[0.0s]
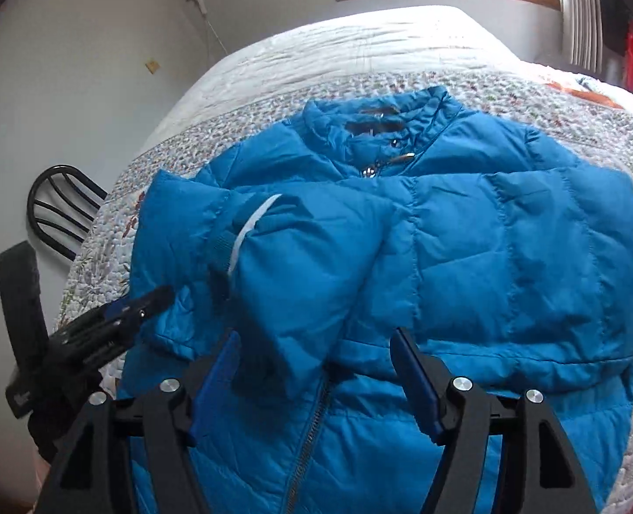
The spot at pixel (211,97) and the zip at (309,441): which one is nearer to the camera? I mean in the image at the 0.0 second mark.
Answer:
zip at (309,441)
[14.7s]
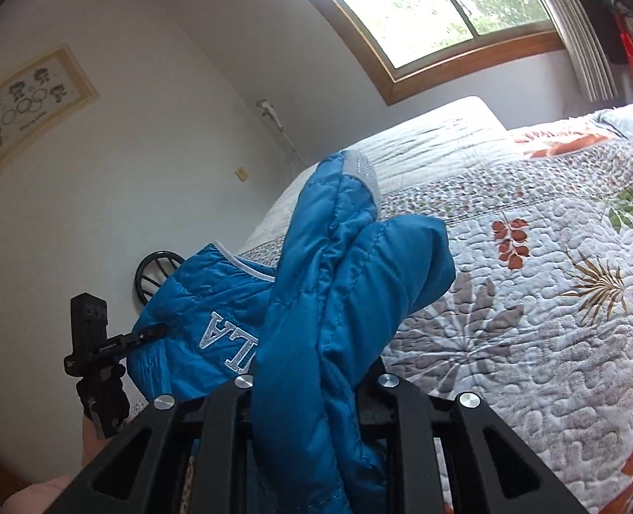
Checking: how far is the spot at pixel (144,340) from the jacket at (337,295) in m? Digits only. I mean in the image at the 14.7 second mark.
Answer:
0.332
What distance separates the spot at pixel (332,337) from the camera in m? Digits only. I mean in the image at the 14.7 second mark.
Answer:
0.082
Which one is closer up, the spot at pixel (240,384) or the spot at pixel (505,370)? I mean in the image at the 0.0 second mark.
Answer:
spot at pixel (505,370)
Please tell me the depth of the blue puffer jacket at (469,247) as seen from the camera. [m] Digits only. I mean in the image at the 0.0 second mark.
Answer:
0.152
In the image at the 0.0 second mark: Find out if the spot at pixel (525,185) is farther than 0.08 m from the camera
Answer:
Yep.
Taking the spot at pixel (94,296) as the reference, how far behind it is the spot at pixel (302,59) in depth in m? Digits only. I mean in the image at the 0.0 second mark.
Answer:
0.145
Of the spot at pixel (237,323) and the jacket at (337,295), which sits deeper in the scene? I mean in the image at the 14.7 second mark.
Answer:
spot at pixel (237,323)
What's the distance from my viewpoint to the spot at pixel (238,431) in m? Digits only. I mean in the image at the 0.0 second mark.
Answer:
0.145
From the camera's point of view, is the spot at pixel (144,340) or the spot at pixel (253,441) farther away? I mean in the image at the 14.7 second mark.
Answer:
spot at pixel (144,340)
